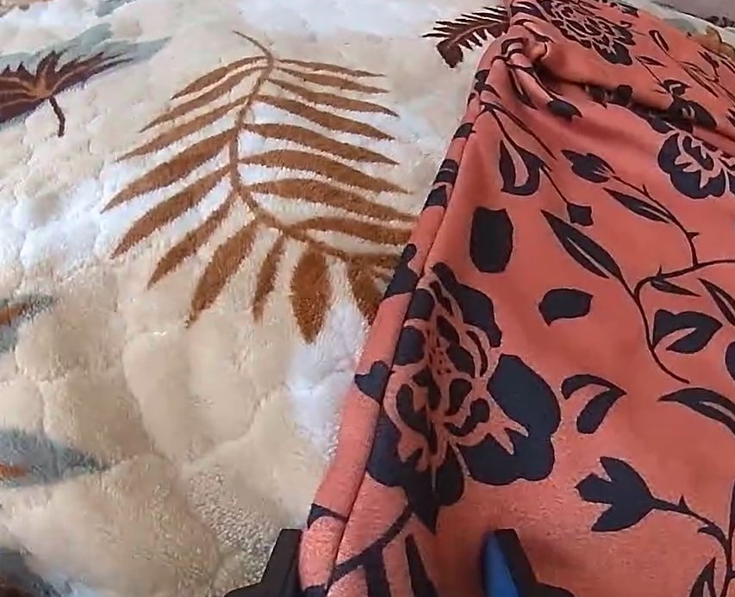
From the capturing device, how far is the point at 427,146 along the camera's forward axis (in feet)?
0.650

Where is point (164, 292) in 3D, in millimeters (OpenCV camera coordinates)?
(-55, -3, 138)

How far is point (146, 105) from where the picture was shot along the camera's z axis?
19.7 cm

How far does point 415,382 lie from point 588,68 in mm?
212

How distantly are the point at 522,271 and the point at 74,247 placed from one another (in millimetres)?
136

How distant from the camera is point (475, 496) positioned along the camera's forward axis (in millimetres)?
111

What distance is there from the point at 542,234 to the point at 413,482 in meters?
0.099

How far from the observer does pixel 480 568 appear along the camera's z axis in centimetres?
10.1

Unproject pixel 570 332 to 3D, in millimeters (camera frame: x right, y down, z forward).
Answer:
(57, 8, 143)

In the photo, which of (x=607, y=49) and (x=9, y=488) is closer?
(x=9, y=488)

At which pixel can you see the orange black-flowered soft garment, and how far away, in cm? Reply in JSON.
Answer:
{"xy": [695, 333], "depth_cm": 15.1}

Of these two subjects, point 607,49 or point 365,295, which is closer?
point 365,295

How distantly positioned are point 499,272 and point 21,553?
0.505ft

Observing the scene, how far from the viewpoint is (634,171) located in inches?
8.28

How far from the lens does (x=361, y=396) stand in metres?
0.113

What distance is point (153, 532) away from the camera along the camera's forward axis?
4.13 inches

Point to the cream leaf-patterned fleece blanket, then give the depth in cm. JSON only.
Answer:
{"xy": [92, 247], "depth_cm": 14.7}

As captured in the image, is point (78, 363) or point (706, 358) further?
point (706, 358)

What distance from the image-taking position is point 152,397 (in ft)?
0.399
